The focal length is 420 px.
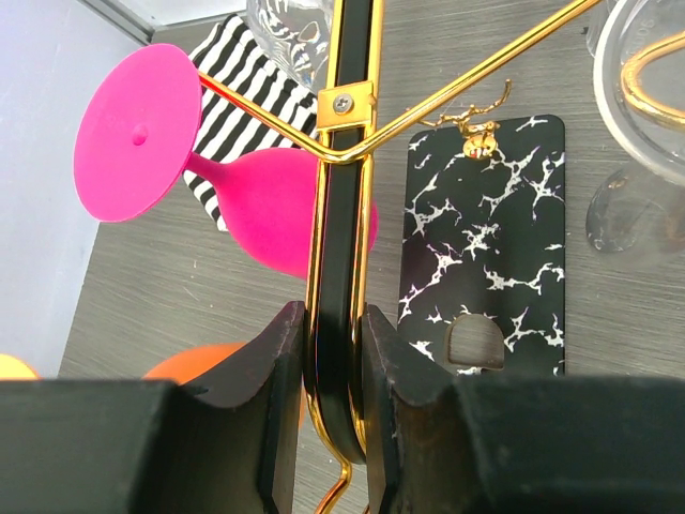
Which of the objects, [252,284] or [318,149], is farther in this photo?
[252,284]

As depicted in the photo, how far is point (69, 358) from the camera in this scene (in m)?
0.662

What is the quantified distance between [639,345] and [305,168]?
28.9 cm

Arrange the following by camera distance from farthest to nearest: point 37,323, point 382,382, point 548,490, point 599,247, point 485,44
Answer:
point 37,323
point 485,44
point 599,247
point 382,382
point 548,490

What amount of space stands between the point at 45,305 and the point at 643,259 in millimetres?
810

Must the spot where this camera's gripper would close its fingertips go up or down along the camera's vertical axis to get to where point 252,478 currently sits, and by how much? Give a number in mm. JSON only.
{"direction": "down", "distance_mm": 16}

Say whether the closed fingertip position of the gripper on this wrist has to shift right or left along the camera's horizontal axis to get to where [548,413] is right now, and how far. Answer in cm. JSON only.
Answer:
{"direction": "right", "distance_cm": 1.9}

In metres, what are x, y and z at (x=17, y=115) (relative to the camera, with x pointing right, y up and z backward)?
(-0.471, 0.217, -0.614)

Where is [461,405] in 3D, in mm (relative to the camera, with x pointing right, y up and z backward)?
(12, -14, -40)

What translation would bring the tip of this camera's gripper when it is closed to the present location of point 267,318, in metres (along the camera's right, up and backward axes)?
(-0.079, -0.048, -0.343)

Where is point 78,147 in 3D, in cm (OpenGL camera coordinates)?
(-11.4, 5.1, -18.4)

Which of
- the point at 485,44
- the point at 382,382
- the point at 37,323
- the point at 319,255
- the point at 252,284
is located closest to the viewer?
the point at 382,382

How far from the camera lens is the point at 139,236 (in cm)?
63.1

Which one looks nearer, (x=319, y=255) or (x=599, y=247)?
(x=319, y=255)

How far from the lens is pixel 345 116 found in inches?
5.56

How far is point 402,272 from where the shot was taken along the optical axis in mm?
404

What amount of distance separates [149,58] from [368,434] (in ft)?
0.553

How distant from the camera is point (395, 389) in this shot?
0.239 ft

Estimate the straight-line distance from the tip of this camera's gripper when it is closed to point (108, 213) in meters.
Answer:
0.099

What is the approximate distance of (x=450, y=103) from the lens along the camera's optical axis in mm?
428

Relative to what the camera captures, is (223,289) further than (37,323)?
No

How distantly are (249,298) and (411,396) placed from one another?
18.08 inches

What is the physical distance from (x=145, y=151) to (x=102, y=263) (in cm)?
58.2

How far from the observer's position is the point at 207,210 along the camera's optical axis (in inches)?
21.71

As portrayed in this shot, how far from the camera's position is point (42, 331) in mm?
689

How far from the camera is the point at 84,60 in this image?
2.222 ft

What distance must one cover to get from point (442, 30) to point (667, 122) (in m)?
0.412
